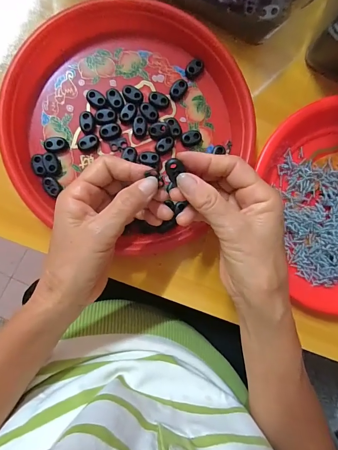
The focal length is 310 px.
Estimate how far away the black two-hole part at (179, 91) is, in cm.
32.0
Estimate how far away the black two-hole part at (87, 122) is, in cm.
30.8
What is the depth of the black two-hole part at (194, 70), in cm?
32.1
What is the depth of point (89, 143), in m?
0.307
